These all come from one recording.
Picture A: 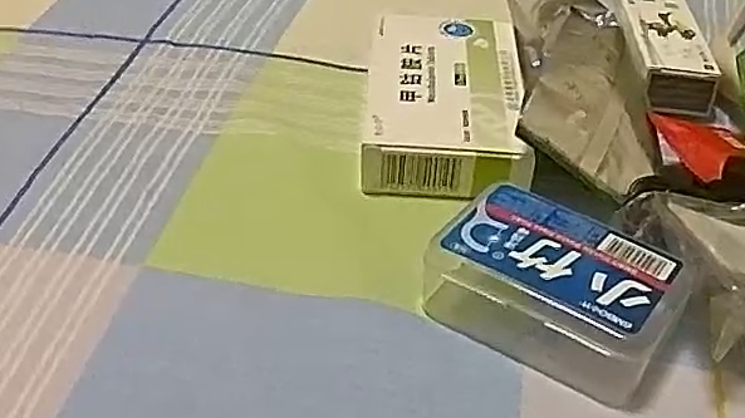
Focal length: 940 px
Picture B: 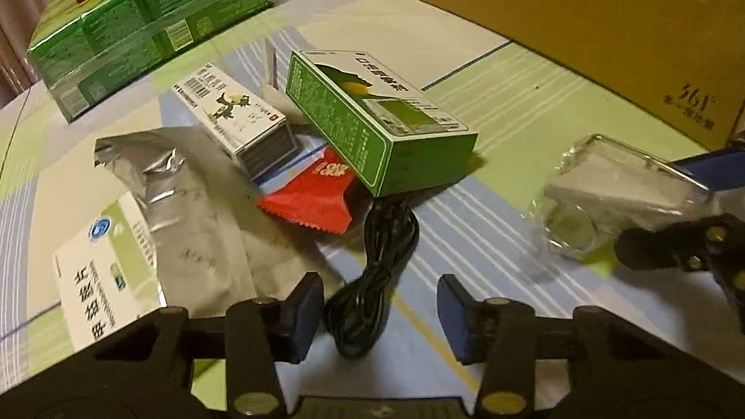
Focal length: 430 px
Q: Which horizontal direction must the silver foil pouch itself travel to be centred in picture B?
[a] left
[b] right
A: [b] right
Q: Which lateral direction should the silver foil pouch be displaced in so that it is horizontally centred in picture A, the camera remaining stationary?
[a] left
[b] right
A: [a] left
